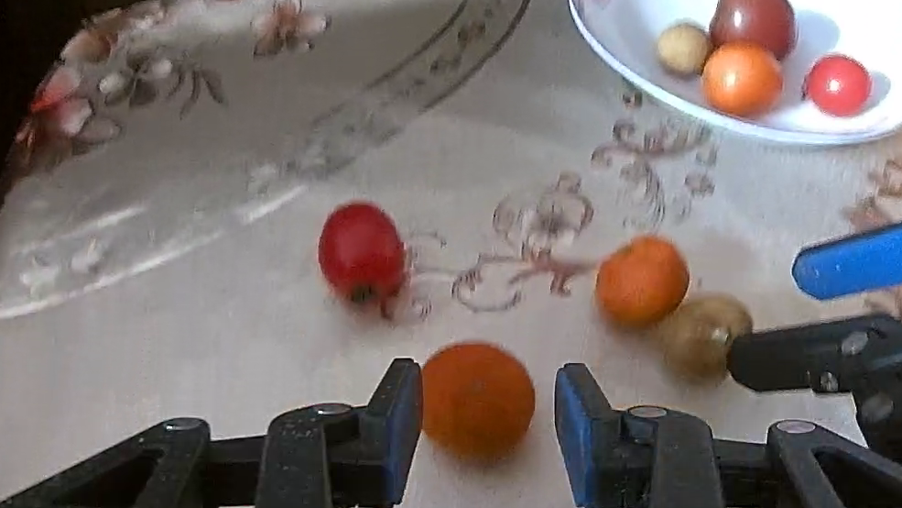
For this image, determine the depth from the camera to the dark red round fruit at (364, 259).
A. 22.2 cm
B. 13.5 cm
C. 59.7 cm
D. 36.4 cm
A

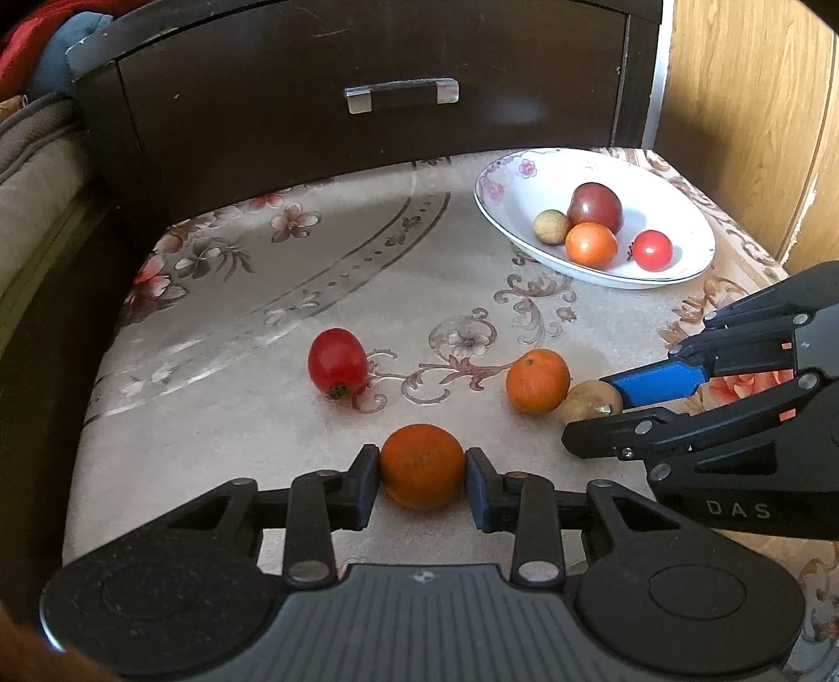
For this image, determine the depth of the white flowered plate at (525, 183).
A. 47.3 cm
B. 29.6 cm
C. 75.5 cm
B

